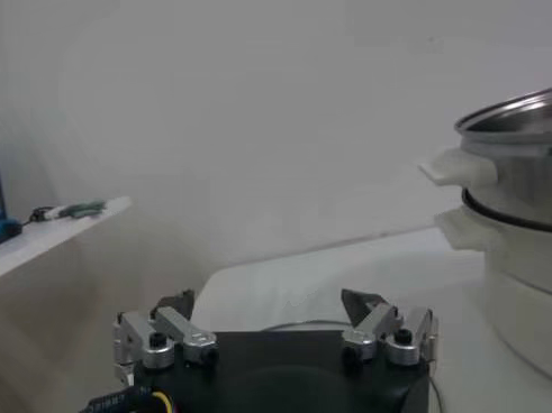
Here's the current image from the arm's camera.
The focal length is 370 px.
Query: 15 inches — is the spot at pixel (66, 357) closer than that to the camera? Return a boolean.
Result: False
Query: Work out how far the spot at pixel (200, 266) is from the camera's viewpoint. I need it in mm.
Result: About 793 millimeters.
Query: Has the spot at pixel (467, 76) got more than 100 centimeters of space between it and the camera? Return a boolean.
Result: False
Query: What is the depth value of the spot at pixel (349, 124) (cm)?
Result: About 67.8 centimeters.
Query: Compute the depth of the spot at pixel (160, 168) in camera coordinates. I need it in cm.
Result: About 73.9 centimeters.
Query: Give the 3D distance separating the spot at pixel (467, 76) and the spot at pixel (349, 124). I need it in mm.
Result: About 202 millimeters.
